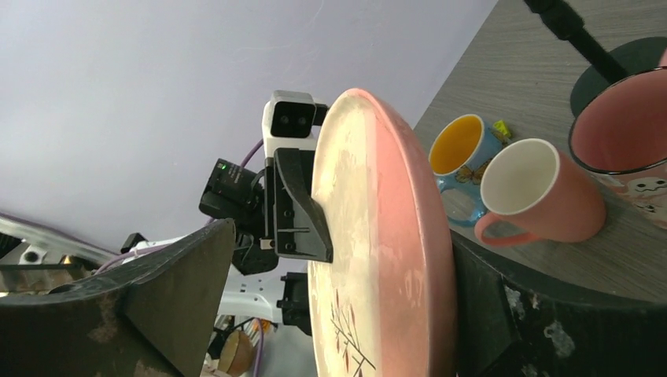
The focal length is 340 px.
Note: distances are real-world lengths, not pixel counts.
> how far between pixel (471, 78) and pixel (458, 311)
63.5 cm
> how far between pixel (303, 208) and pixel (135, 135)
59.3 cm
> how far between pixel (618, 254) and pixel (401, 171)
31.0 cm
> Which sits further from the lens, pixel (303, 208) or pixel (401, 171)?
pixel (303, 208)
> Pixel (618, 254) is how far from the camera?
31.4 cm
> Pixel (471, 78) farther than pixel (458, 311) by?
54.0 cm
> Checking: how far is pixel (547, 321) from my camera right now?
6.3 cm
